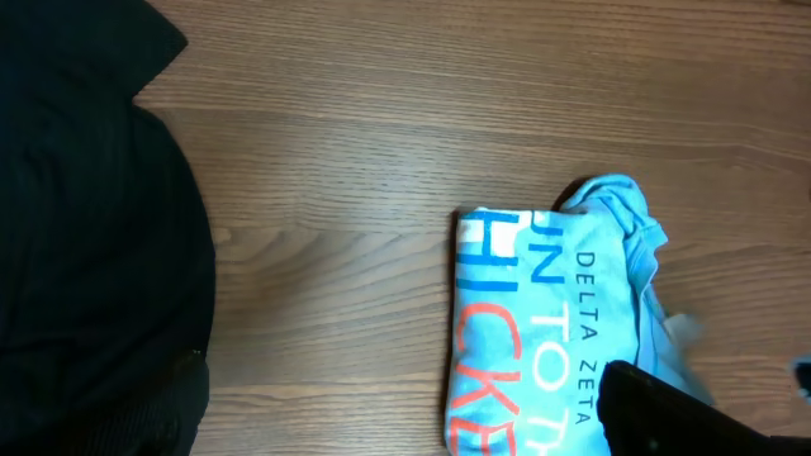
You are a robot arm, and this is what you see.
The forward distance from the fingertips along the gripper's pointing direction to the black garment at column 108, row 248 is 6.9 inches.
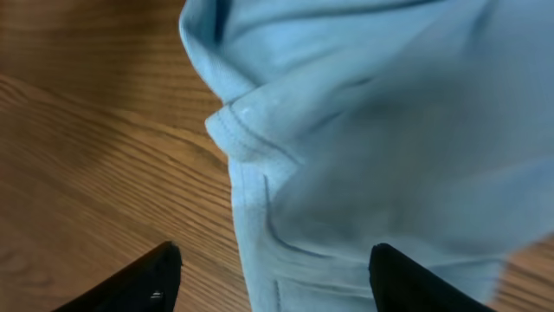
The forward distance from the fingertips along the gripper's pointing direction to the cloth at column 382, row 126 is 2.0 inches.
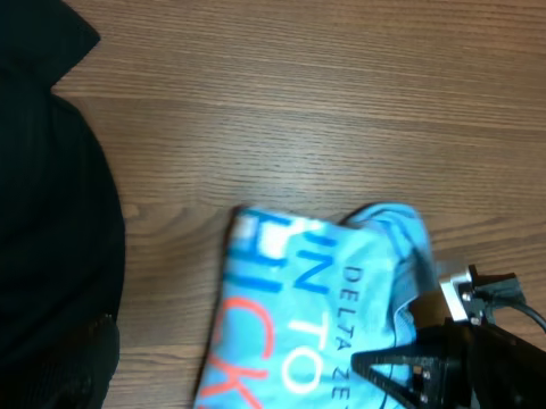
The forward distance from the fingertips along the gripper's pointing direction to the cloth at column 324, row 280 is 7.9 inches.
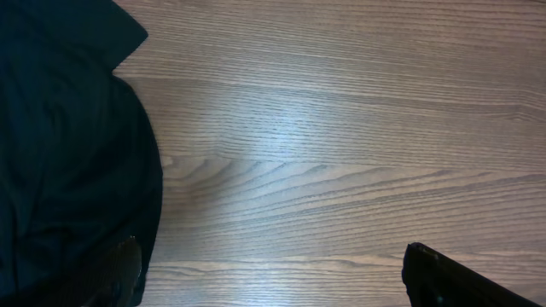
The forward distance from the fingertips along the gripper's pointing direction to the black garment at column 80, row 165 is 7.2 inches.
